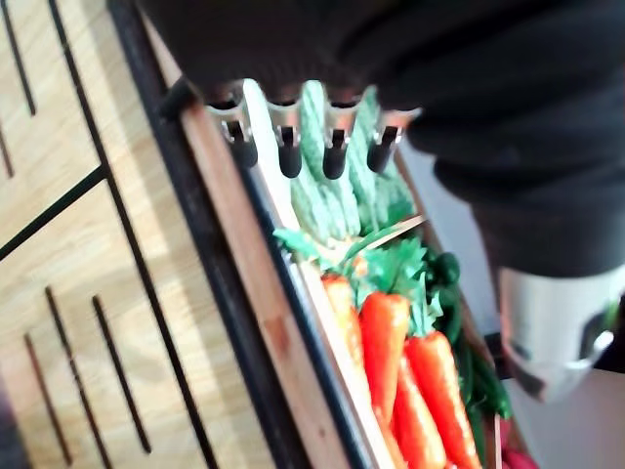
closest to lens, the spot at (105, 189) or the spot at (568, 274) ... the spot at (568, 274)
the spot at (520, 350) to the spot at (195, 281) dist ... 7.4 in
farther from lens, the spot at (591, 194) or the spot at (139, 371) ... the spot at (139, 371)
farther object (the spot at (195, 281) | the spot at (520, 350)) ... the spot at (195, 281)
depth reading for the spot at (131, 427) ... 9.3 in
